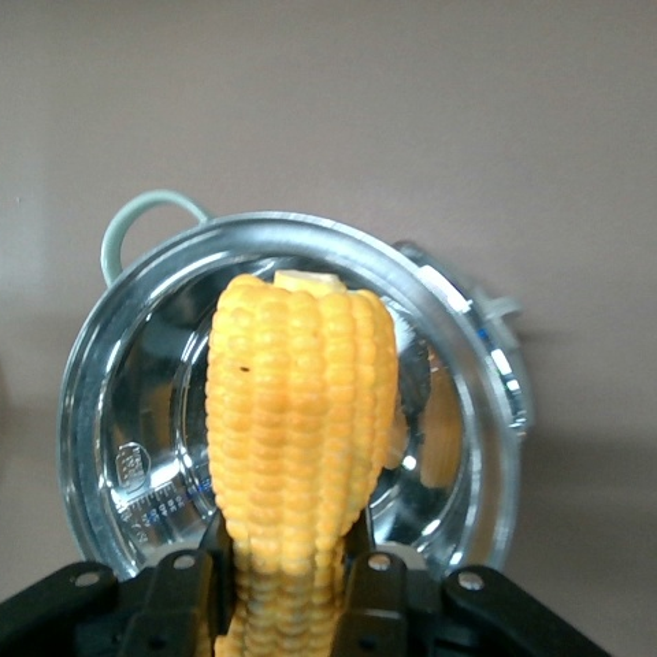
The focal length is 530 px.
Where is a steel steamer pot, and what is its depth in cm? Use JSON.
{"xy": [133, 459], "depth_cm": 31.1}
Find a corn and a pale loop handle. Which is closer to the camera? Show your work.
Corn: pixel (300, 393), depth ≈ 12.0 cm
Pale loop handle: pixel (145, 201), depth ≈ 28.9 cm
Comparison: 12.0 < 28.9
Closer to the camera: corn
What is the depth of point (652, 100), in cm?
33.0
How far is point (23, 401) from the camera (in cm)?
46.9
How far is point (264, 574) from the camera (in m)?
0.128
